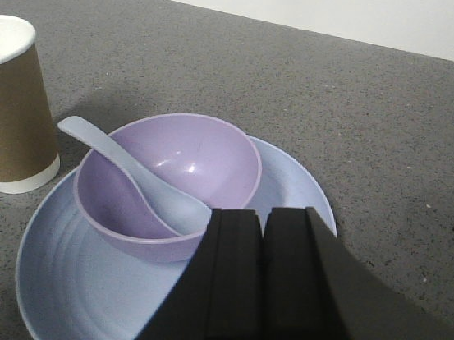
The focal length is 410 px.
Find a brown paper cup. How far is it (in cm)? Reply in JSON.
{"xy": [20, 110], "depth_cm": 31.4}
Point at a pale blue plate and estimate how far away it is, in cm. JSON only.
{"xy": [57, 282], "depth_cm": 28.2}
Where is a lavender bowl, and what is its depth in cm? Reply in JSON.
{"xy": [173, 180], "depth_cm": 35.4}
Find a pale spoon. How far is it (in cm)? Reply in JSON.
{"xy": [144, 184], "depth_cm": 32.2}
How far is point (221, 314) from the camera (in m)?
0.071
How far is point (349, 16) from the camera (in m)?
0.606
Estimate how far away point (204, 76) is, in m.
0.521
